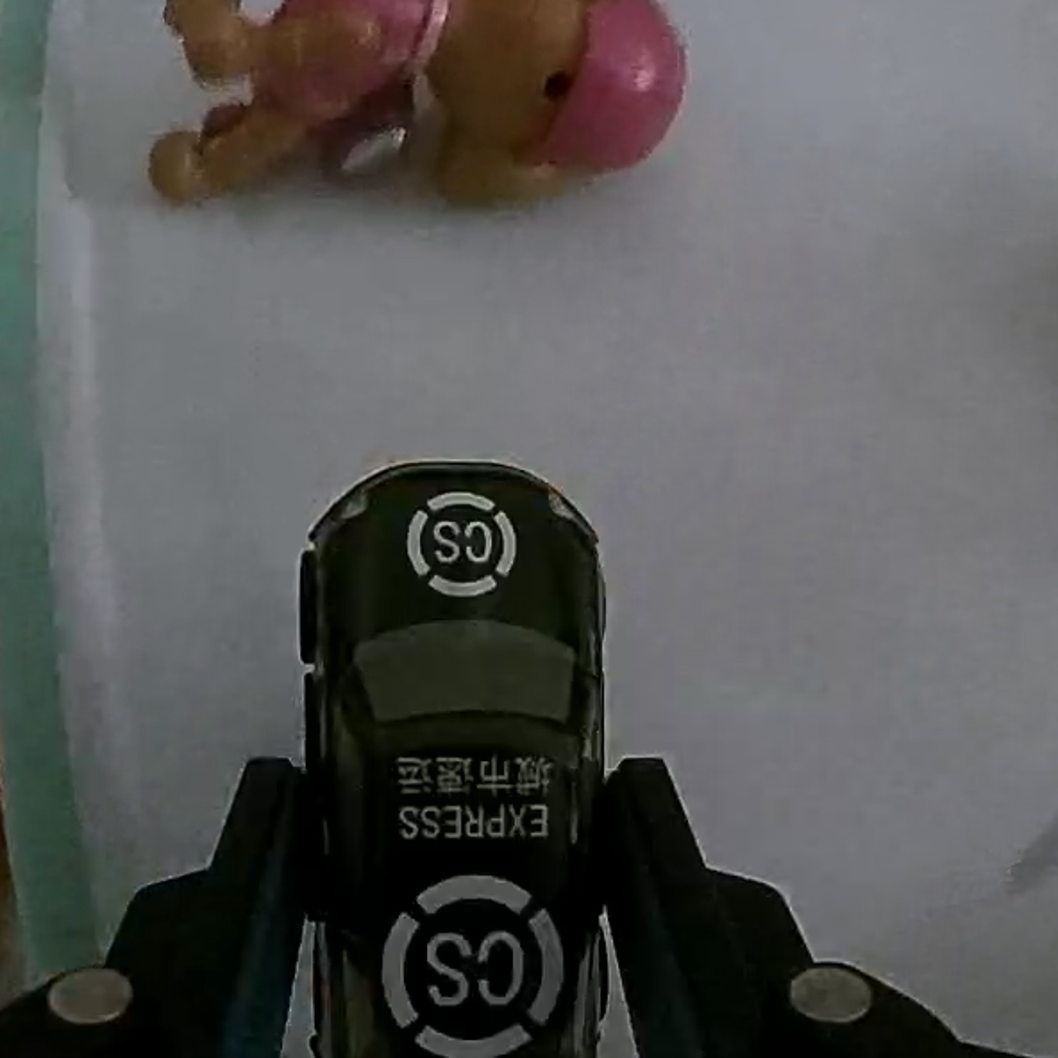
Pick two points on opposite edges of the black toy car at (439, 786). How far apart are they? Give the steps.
True size ≈ 2.9 cm
Edge pixels: (310, 786), (601, 786)
Size in the image = 601 - 310 = 291 px
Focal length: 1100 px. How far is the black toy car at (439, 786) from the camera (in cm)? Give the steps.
Depth = focal length × true size / size in the image = 1100 × 2.9 / 291 = 11.0 cm
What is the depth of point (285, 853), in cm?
10.1
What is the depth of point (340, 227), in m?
0.172
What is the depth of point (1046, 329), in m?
0.169
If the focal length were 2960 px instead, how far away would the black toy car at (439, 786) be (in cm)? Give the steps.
Depth = focal length × true size / size in the image = 2960 × 2.9 / 291 = 29.5 cm
